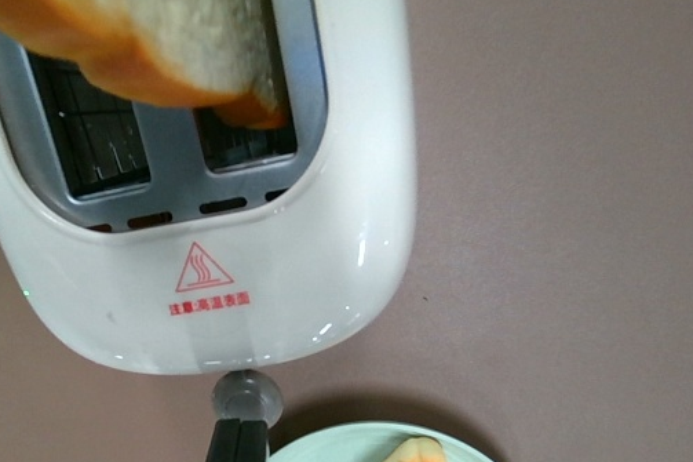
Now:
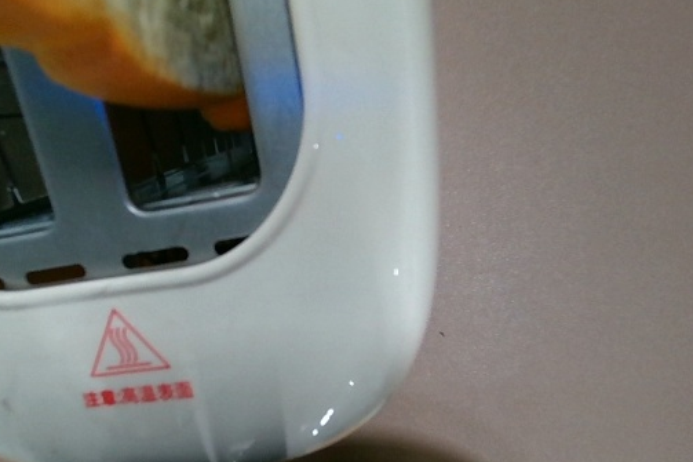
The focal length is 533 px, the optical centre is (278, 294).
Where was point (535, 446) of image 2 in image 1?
[505, 394]
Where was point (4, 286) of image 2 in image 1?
[111, 229]
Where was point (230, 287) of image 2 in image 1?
[277, 223]
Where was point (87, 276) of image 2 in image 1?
[174, 220]
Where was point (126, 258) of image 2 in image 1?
[202, 206]
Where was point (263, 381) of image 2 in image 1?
[299, 290]
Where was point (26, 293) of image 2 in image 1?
[128, 233]
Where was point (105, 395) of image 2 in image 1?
[185, 305]
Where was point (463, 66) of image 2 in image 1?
[437, 74]
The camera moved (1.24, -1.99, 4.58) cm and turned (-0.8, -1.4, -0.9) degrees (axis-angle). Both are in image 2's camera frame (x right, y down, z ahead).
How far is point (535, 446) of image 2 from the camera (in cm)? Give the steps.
Match in image 1: (505, 394)
Lens distortion: small
With the camera's turn undone = (505, 394) rotated by (0.8, 1.4, 0.9) degrees = (518, 391)
Shift in y = 391 - 446 = -55 px
Pixels from centre = 391 - 294 = 97 px
Depth = (focal length * move down - pixels from centre * move ahead) / shift = (533 * (-1.99) - 97 * 4.58) / (-55) = (-1060.67 - 444.26) / (-55) = -1504.93 / (-55) = 27.4 cm
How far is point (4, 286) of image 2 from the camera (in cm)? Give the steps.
Match in image 1: (111, 229)
Lens distortion: small
With the camera's turn undone = (111, 229) rotated by (0.8, 1.4, 0.9) degrees = (126, 219)
Shift in x = 126 - 4 = 122 px
Pixels from centre = 126 - 278 = -152 px
Depth = (focal length * move right - pixels from centre * move ahead) / shift = (533 * 1.24 - (-152) * 4.58) / 122 = (660.92 - (-696.16)) / 122 = 1357.08 / 122 = 11.1 cm
